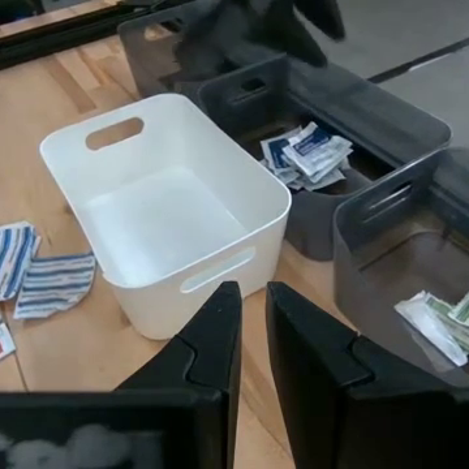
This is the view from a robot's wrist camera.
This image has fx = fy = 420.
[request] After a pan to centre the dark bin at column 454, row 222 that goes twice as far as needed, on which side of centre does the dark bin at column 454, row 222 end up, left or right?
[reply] Left.
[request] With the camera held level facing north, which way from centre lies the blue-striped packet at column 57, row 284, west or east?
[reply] West.
